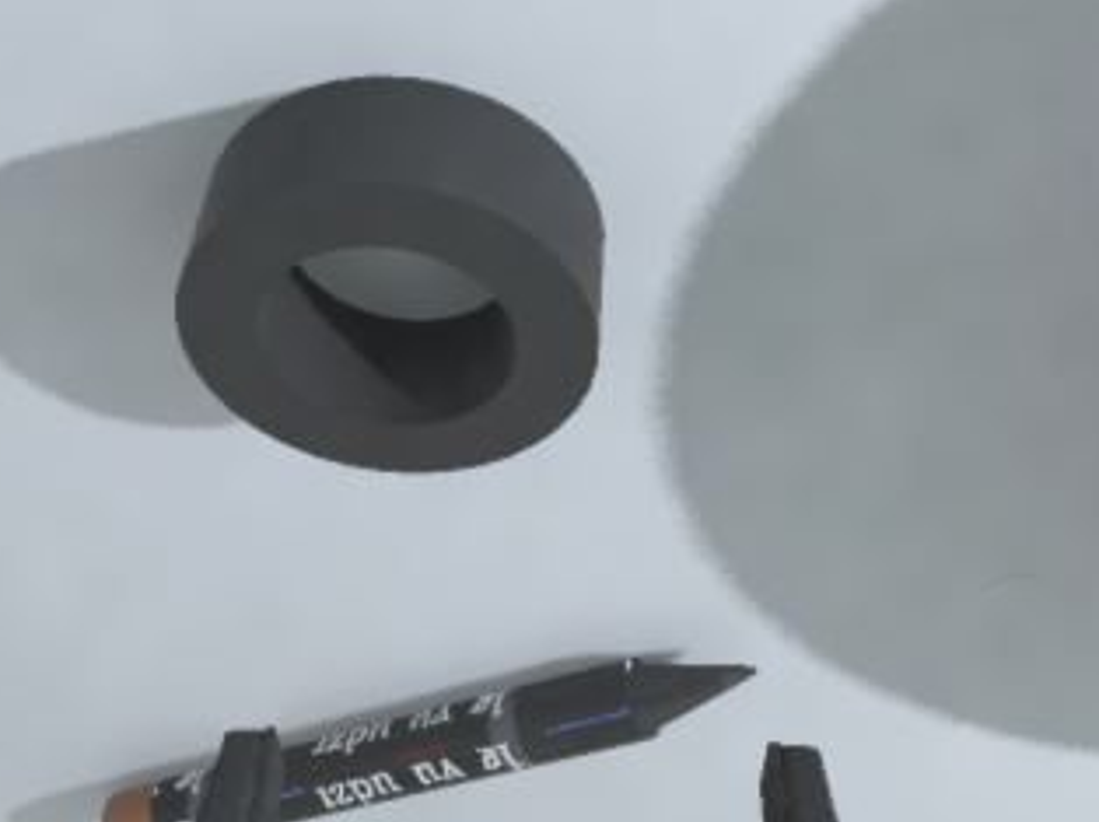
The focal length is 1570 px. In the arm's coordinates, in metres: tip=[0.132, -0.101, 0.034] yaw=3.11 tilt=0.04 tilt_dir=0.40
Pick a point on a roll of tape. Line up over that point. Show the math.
Roll of tape: pixel (404, 194)
Where the gripper would land: (568, 135)
Gap right in the image ≈ -0.017 m
Gap up in the image ≈ 0.006 m (measured parallel to the ground, though from here the point appears below the landing spot)
Image right, in the arm's axes = (cos(yaw), sin(yaw)) = (cos(3.11), sin(3.11)) = (-1.000, 0.032)
Image up, in the arm's axes = (-sin(yaw), cos(yaw)) = (-0.032, -1.000)
Move = gap right × image right + gap up × image up = -0.017 × (-1.000, 0.032) + 0.006 × (-0.032, -1.000) = (0.017, -0.007) m
New position = tip + move = (0.132, -0.101) + (0.017, -0.007) = (0.149, -0.108) m
Length of the move = √(0.017² + (-0.007)²) = 0.018 m
Lined up before moving (within 0.02 m)? 0.018 < 0.02, so yes
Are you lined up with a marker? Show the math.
Marker: pixel (439, 746)
Where the gripper would land: (568, 135)
Gap right in the image ≈ -0.021 m
Gap up in the image ≈ -0.134 m
Image right, in the arm's axes = (cos(yaw), sin(yaw)) = (cos(3.11), sin(3.11)) = (-1.000, 0.032)
Image up, in the arm's axes = (-sin(yaw), cos(yaw)) = (-0.032, -1.000)
Move = gap right × image right + gap up × image up = -0.021 × (-1.000, 0.032) + (-0.134) × (-0.032, -1.000) = (0.025, 0.133) m
New position = tip + move = (0.132, -0.101) + (0.025, 0.133) = (0.157, 0.032) m
Length of the move = √(0.025² + 0.133²) = 0.135 m
Lined up (within 0.02 m)? 0.135 ≥ 0.02, so no
